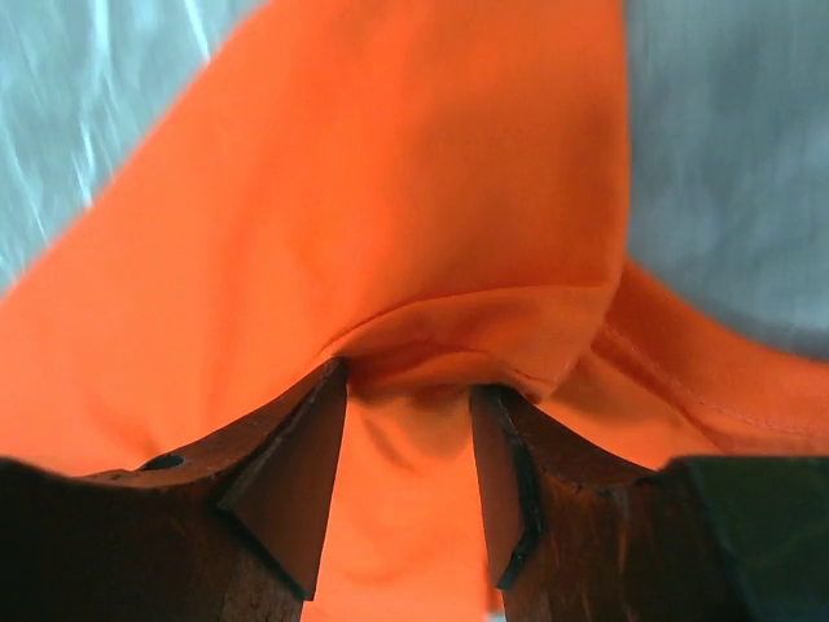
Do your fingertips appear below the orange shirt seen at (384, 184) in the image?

Yes.

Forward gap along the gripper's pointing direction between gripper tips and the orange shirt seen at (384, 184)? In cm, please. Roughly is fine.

3 centimeters.

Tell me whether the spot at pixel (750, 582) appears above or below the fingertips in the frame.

Below.

